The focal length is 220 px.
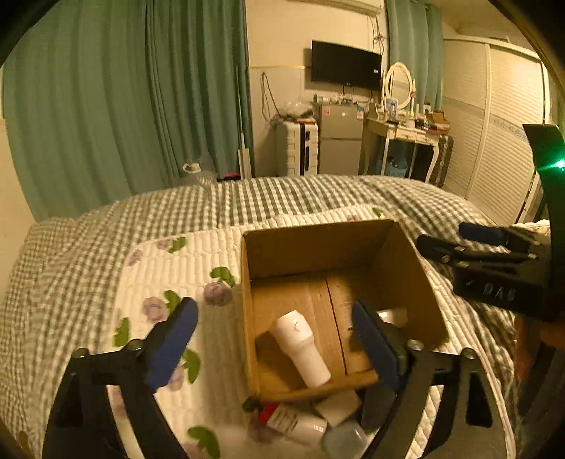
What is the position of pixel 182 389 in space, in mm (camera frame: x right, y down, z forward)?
(-115, 184, 208)

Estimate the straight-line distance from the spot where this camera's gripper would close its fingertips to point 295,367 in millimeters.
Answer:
176

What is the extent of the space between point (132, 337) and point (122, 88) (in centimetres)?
165.4

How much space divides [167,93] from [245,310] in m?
2.17

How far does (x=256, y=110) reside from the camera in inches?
68.66

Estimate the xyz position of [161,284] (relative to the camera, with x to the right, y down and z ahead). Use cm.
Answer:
(-18.0, 6.8, 31.0)

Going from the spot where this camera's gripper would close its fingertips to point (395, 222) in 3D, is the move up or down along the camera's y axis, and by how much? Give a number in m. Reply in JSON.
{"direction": "up", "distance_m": 0.063}

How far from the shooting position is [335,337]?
0.28 metres

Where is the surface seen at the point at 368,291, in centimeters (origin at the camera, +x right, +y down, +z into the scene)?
(15.1, 8.0, 32.0)

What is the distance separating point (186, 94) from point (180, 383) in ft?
7.14

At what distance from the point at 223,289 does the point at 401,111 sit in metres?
2.33

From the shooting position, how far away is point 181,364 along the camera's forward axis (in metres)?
0.23

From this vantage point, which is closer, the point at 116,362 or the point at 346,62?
the point at 116,362

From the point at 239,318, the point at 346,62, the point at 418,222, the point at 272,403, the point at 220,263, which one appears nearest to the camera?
the point at 272,403

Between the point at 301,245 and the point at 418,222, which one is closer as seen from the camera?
the point at 301,245

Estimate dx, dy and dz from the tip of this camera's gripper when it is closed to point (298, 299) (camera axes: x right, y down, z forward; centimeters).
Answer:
(3.6, 5.1, 18.3)

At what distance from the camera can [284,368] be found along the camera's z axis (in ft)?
0.81

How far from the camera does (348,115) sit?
4.922ft

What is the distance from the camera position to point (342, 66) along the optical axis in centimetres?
144.1

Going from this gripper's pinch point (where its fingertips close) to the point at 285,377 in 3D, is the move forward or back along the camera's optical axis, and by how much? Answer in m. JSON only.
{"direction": "forward", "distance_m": 0.109}

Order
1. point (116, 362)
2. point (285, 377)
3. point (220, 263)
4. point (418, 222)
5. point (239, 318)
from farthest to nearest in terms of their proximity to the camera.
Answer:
1. point (418, 222)
2. point (220, 263)
3. point (239, 318)
4. point (285, 377)
5. point (116, 362)

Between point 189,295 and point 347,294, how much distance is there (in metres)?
0.24

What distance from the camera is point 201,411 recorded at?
0.19 m

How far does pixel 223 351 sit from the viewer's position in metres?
0.26

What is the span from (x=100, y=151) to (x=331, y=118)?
165.6cm

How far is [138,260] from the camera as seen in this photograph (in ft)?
1.09

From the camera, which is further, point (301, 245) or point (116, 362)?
point (301, 245)
